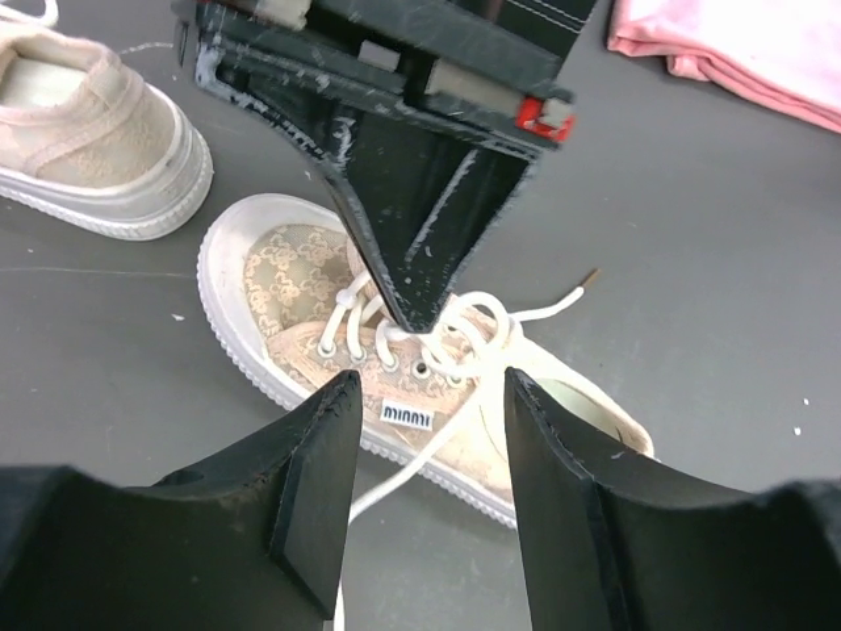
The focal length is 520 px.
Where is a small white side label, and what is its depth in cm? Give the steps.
Location: (396, 413)
Edges: (383, 410), (433, 422)
Apparent size = √((433 − 383)² + (422 − 410)²) = 51 px
True size ≈ 2.3 cm
Depth = focal length × true size ÷ apparent size = 520 × 2.3 ÷ 51 = 23.5 cm
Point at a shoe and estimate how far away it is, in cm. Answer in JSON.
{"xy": [291, 299], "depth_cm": 25.6}
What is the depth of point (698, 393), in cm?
31.4
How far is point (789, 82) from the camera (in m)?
0.36
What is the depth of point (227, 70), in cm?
11.2
